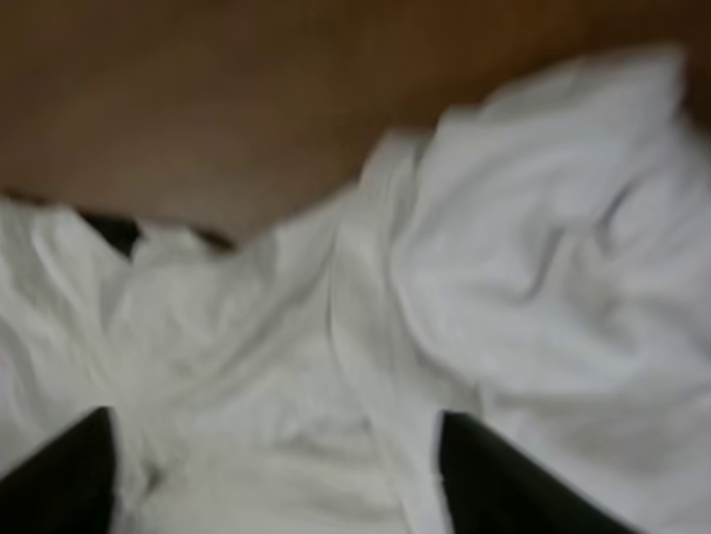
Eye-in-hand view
Prompt: Am I, at my fingertips, closer than 10 centimetres to the white fabric located at (546, 282)? Return a boolean.
Response: False

